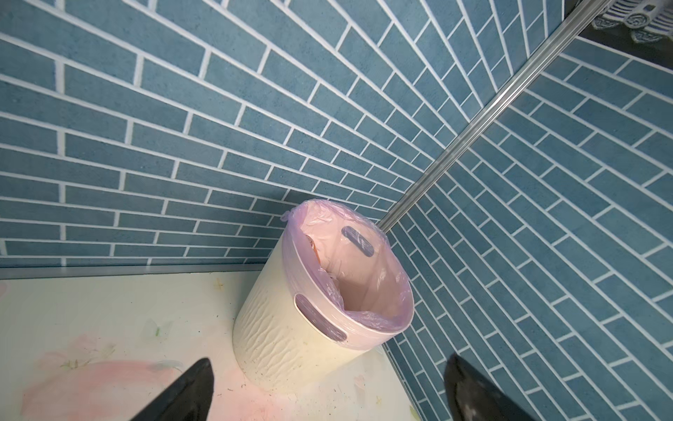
forward reach from the jaw tips to the bin at <330, 299>	0.167 meters
side offset from the gripper to the bin at <330, 299>	0.002 meters to the right
